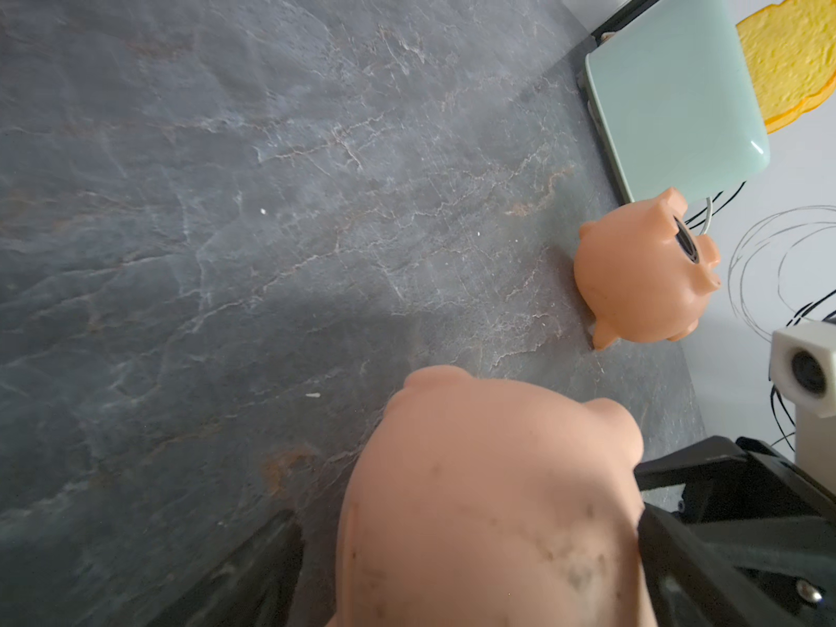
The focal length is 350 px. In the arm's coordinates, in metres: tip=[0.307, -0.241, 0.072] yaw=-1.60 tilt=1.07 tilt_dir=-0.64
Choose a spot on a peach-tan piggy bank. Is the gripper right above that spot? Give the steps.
Peach-tan piggy bank: pixel (646, 279)
Going straight down, the gripper lands at: (467, 515)
Error right in the image ~ 0.200 m
Error up in the image ~ 0.132 m
Image right, in the arm's axes = (cos(yaw), sin(yaw)) = (cos(-1.60), sin(-1.60)) = (-0.029, -1.000)
Image up, in the arm's axes = (-sin(yaw), cos(yaw)) = (1.000, -0.029)
Move = error right * image right + error up * image up = 0.200 * (-0.029, -1.000) + 0.132 * (1.000, -0.029) = (0.126, -0.204) m
New position = tip + move = (0.307, -0.241) + (0.126, -0.204) = (0.433, -0.445) m
Length of the move = sqrt(0.126**2 + (-0.204)**2) = 0.240 m
Lined up (within 0.02 m)? 0.240 >= 0.02, so no
